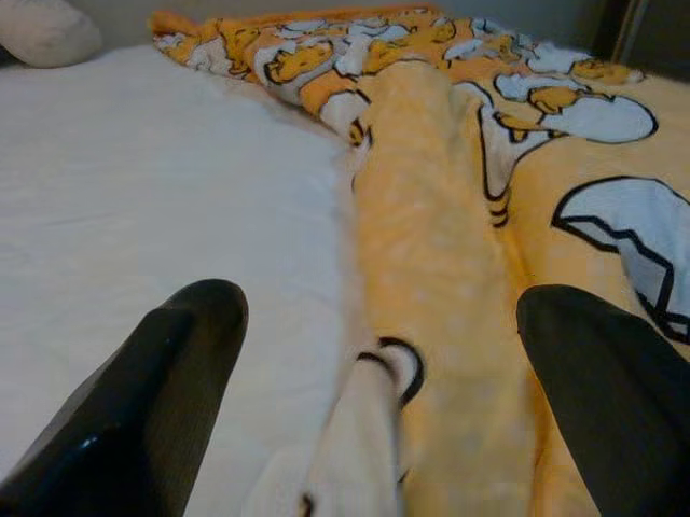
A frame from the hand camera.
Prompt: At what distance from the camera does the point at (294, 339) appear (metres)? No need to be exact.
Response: Approx. 0.32 metres

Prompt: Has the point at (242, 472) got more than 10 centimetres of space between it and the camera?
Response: Yep

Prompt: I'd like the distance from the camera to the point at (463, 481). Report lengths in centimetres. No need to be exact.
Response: Approx. 22 centimetres

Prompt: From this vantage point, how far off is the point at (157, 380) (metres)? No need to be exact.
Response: Approx. 0.06 metres

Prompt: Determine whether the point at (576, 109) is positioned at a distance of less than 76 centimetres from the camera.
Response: Yep

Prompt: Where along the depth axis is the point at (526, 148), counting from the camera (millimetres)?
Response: Approx. 379 millimetres

